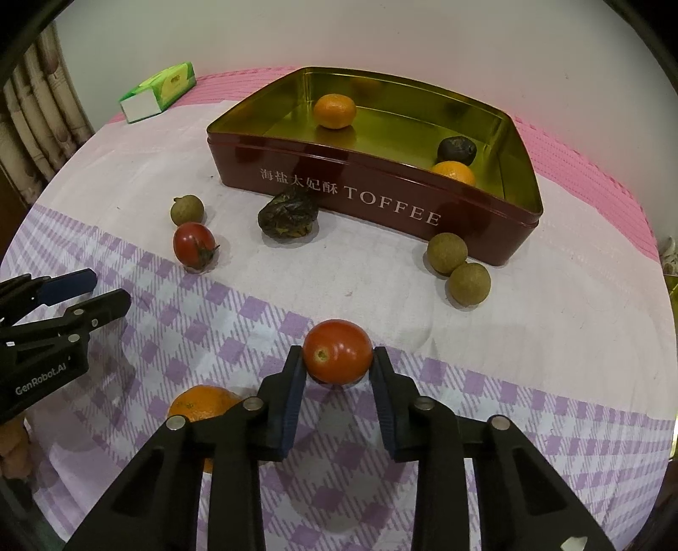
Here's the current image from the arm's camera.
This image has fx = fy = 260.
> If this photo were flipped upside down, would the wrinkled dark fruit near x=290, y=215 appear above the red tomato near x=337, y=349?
no
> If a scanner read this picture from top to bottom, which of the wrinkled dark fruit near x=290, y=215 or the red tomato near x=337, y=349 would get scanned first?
the wrinkled dark fruit
